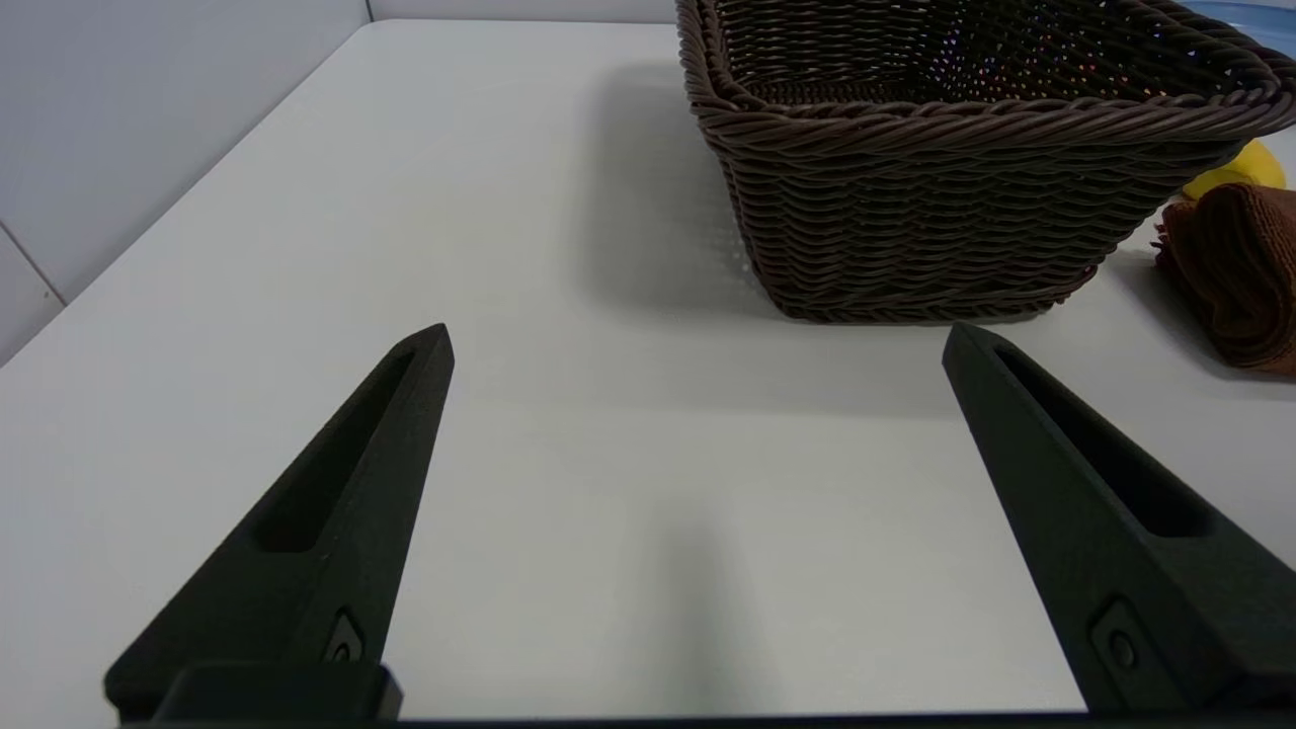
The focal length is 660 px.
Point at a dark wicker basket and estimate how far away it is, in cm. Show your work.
Location: (972, 204)
Edge pixels: (719, 162), (1225, 162)
Size in the image = 1225 - 719 = 506 px
Physical size: about 16.2 cm
Distance = focal length * physical size / size in the image = 660 * 16.2 / 506 = 21.1 cm
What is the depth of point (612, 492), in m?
0.22
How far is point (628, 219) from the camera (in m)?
0.35
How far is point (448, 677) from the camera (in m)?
0.17
